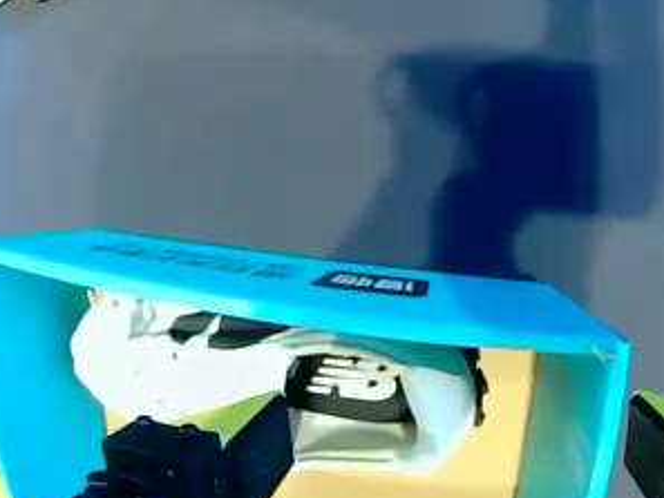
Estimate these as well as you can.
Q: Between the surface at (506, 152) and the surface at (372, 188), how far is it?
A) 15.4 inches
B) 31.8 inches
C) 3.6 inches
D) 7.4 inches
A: C
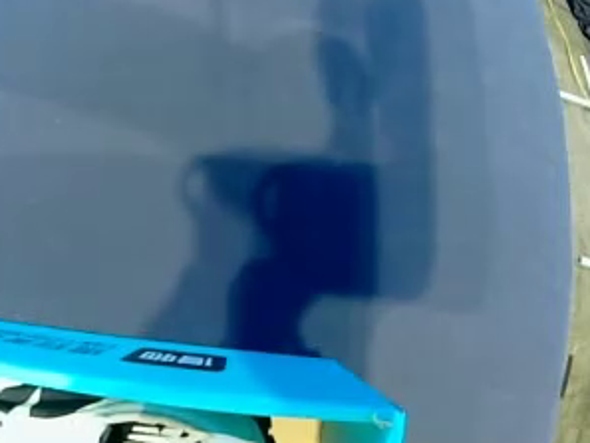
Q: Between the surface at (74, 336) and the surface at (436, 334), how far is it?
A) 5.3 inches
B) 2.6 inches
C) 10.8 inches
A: C
